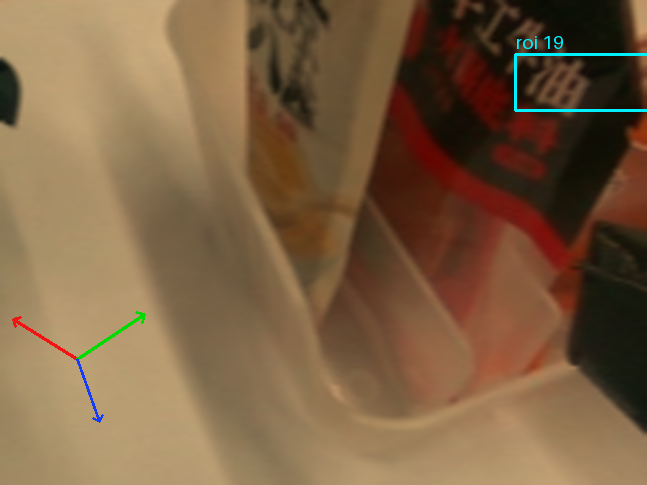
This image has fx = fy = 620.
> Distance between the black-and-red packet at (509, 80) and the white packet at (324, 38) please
Close to 3.9cm.
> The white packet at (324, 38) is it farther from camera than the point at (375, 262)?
No.
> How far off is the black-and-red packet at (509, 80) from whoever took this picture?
Close to 13.2cm.
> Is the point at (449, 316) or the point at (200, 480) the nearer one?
Pretty sure it's the point at (449, 316).
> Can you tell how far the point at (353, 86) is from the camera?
12.7cm, roughly.
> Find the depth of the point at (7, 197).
About 25.0cm from the camera.
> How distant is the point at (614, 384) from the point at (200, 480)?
Somewhere around 14.5cm.
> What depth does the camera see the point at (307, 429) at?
That's 20.9cm.
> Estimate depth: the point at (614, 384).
The depth is 8.9cm.
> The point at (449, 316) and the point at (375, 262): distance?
My estimate is 3.5cm.
